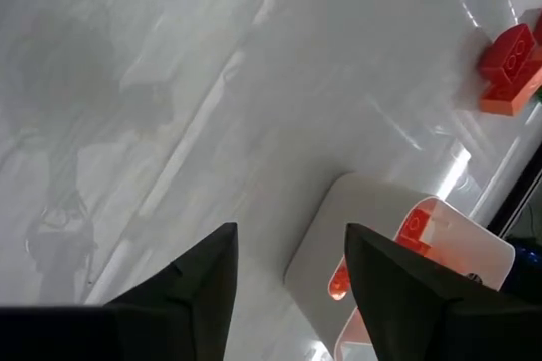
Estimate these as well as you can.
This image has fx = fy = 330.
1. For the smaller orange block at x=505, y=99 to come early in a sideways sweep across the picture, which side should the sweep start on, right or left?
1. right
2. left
1
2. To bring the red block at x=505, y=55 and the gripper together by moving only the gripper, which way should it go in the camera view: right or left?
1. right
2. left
1
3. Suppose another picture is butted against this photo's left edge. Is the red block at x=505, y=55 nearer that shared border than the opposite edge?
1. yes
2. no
2
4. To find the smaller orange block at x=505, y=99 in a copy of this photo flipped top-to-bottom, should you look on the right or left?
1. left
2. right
2
